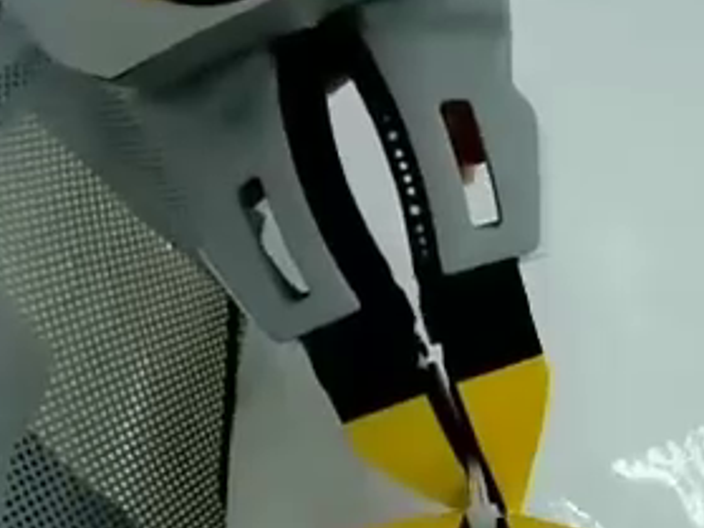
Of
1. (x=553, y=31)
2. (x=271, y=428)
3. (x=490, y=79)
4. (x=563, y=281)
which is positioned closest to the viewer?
(x=490, y=79)

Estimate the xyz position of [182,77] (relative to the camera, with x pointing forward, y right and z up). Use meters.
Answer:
(0.099, -0.035, 0.036)

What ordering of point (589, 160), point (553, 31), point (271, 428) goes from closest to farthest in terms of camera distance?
point (271, 428) < point (589, 160) < point (553, 31)

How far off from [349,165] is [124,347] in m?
0.157

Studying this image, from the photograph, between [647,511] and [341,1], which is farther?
[647,511]

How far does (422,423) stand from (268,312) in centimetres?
4.4

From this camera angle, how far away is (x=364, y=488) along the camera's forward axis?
0.595ft

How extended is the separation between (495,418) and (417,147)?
65 millimetres

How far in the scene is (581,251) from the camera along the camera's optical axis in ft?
0.762

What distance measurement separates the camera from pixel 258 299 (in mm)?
121

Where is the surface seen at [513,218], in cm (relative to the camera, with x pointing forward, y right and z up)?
(10.7, 3.3, 0.9)

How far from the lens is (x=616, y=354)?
19.5 centimetres

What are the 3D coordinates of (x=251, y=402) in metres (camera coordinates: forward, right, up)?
(0.211, -0.043, -0.056)

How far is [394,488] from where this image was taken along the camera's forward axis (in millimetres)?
179

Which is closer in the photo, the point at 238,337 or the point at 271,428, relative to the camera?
the point at 271,428

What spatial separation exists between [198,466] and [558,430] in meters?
0.145

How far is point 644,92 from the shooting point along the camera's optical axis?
310mm

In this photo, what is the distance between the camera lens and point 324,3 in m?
0.087

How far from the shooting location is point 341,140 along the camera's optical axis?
0.315 meters

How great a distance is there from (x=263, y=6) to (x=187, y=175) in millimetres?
45

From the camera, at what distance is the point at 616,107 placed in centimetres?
30.2

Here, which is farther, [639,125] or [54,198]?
[639,125]
